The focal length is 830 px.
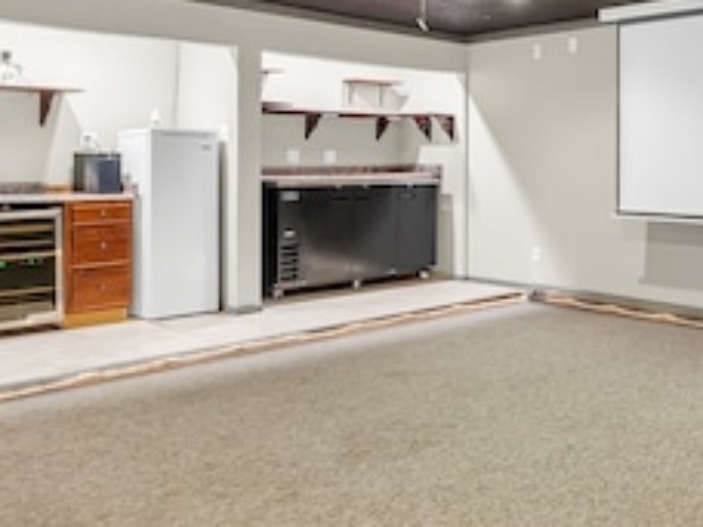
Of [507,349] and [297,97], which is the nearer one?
[507,349]

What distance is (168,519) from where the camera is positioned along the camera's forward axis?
2900mm

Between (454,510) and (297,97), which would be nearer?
(454,510)

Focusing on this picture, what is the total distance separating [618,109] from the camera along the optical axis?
6.06 m

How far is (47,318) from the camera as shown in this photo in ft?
20.3

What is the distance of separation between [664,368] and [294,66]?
15.5 feet

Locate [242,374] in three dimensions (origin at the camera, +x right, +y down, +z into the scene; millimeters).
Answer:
(-530, 573, 4733)

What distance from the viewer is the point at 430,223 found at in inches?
312

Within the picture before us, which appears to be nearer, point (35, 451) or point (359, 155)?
point (35, 451)

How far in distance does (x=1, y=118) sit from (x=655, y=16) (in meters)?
4.82

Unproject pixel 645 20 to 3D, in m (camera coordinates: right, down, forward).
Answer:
(2.17, -1.79, 5.70)

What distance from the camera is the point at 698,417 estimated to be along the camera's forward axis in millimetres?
3560

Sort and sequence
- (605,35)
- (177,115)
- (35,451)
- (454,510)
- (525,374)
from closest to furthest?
(454,510), (35,451), (525,374), (605,35), (177,115)

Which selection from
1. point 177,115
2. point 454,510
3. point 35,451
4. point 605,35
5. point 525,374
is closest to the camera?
point 454,510

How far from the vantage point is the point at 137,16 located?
19.2ft

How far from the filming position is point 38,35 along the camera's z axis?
668 centimetres

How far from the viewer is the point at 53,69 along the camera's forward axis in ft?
22.3

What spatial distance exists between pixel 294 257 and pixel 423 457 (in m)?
3.99

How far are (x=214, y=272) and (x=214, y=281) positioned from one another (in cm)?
7

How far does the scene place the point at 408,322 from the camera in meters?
6.02

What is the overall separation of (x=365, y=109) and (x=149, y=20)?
8.85 ft

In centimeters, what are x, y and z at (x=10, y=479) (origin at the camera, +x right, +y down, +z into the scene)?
(-117, 75, 337)

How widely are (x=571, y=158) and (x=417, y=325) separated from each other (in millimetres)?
1986
